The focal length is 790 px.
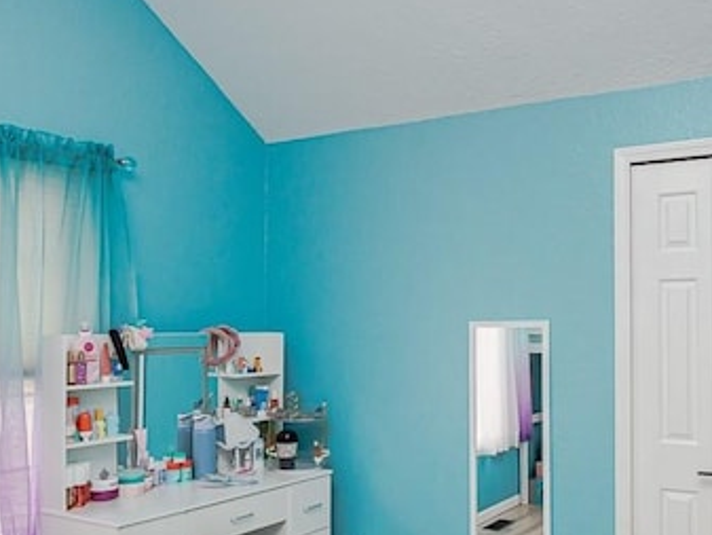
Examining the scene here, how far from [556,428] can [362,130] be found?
1.64m

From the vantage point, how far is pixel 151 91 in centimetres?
347

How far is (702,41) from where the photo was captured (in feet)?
9.27

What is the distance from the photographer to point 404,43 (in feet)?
10.8

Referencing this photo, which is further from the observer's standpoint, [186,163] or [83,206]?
[186,163]

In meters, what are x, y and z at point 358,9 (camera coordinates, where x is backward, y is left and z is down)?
(-3.23, -0.01, -1.00)

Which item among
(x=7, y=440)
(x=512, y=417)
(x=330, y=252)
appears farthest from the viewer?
(x=330, y=252)

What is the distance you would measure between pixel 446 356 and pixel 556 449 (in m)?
0.63

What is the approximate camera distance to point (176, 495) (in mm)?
2947

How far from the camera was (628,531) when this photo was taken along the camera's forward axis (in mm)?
2922

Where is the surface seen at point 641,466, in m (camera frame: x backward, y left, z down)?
(-2.95, -1.10, 0.77)

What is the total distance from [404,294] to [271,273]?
785 millimetres

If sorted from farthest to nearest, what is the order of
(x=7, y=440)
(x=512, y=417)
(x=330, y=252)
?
(x=330, y=252)
(x=512, y=417)
(x=7, y=440)

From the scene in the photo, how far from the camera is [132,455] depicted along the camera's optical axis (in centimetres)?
309

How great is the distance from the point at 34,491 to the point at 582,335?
2.12 metres

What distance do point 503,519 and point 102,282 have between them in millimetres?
1891

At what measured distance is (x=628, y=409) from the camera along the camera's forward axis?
2.97 m

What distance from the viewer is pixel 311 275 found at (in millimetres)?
3899

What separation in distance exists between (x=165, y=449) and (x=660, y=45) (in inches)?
96.8

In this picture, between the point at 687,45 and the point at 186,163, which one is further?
the point at 186,163

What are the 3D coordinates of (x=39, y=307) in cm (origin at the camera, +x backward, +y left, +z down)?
(-285, 113, 15)

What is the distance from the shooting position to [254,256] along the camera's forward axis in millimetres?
3979

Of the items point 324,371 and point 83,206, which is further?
point 324,371
